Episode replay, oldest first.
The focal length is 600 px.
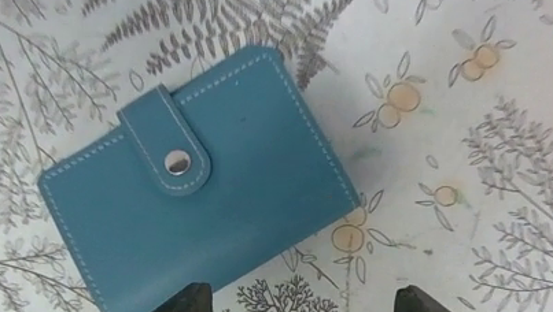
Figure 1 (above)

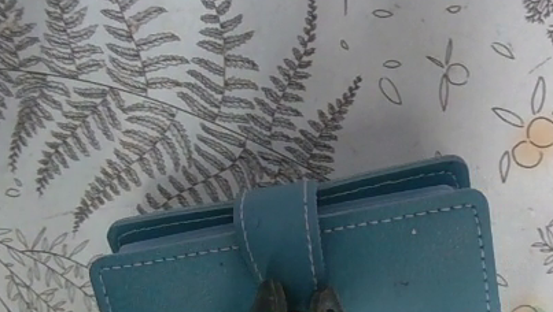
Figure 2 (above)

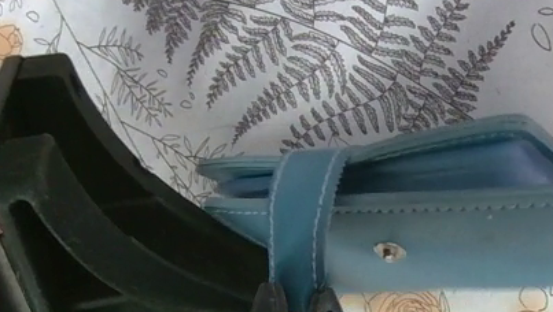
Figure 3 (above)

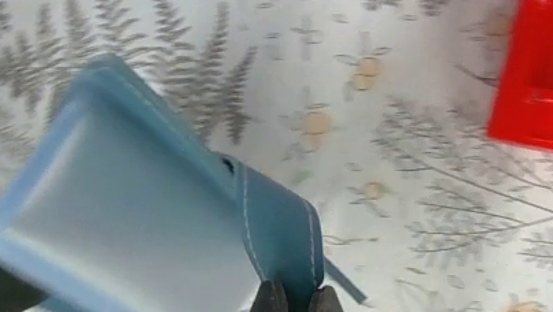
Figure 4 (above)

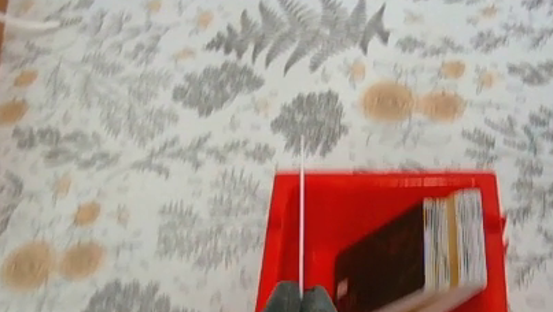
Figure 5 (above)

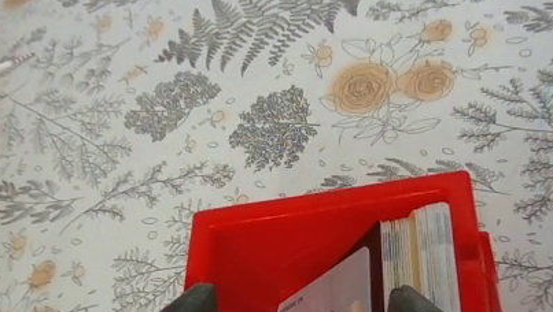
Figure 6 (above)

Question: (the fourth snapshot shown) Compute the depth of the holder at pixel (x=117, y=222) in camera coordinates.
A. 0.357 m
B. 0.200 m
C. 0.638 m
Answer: B

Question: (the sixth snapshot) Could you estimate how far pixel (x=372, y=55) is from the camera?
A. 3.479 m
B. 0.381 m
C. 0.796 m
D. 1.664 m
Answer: B

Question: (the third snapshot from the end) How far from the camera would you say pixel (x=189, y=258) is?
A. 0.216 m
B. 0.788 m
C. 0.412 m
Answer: A

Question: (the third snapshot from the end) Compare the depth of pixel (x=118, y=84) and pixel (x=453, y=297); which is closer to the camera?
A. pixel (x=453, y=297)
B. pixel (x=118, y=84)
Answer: B

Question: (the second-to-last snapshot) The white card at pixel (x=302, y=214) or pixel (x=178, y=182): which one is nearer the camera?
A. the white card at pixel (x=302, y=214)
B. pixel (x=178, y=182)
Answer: A

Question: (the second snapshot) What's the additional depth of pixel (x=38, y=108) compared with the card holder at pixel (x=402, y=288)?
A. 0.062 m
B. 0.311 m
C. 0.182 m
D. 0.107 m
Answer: A

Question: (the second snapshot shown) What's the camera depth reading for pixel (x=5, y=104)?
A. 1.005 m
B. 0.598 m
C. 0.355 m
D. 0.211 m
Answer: D

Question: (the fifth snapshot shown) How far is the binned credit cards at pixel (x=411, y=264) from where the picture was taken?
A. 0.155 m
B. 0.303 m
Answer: B

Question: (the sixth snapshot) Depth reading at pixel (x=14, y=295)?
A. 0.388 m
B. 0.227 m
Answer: A

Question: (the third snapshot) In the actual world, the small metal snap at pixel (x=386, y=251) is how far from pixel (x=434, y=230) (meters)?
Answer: 0.015 m

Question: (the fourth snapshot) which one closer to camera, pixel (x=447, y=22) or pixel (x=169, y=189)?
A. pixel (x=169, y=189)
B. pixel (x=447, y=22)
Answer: A

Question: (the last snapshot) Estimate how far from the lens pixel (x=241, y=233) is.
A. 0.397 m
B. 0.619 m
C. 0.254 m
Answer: C

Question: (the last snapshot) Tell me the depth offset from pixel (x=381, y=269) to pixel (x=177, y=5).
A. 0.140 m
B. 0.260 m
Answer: B

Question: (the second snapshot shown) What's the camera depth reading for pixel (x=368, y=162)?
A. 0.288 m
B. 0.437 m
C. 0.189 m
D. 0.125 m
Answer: C

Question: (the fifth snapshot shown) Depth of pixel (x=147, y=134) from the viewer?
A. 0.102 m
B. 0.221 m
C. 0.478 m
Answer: C

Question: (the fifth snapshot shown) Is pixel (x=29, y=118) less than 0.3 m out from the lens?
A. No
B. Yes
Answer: A

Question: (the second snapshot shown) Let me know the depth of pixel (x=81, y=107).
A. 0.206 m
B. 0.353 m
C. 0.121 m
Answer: A

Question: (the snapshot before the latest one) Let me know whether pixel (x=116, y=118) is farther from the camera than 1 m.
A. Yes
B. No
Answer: B

